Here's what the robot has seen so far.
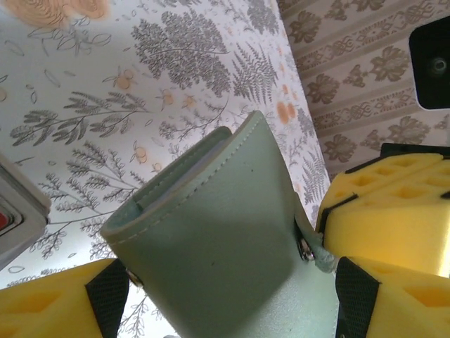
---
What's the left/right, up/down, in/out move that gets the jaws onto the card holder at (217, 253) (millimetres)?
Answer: 5 to the left / 13 up / 6 back
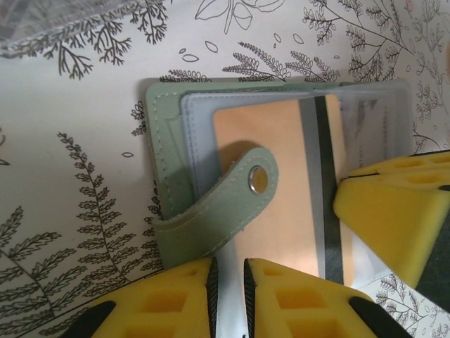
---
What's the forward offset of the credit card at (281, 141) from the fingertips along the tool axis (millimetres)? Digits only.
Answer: 32
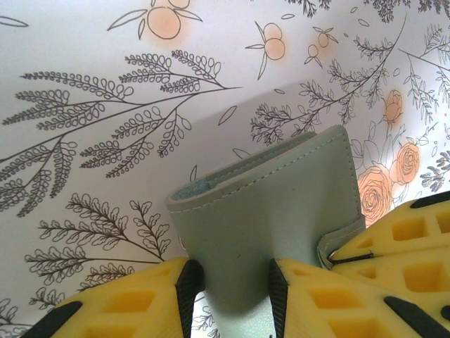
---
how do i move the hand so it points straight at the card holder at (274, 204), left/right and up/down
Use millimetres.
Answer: 14 to the right / 22 up
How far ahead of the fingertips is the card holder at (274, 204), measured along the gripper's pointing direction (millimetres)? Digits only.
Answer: 7
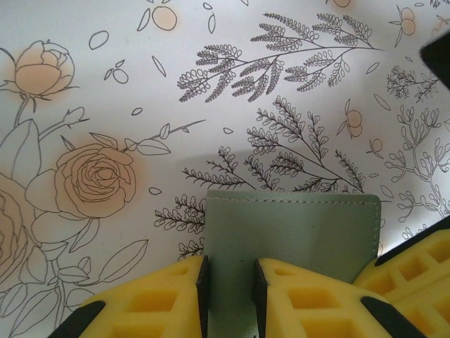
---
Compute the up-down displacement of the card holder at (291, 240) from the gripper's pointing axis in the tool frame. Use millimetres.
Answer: 7 up
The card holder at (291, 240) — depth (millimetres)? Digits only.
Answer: 97
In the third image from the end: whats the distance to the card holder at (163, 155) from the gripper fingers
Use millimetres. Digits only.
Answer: 45
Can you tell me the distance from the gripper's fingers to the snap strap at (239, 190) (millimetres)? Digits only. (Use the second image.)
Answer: 28
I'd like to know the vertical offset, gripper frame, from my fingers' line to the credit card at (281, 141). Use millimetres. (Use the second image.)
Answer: 35 up
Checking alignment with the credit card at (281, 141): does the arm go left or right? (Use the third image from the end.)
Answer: right
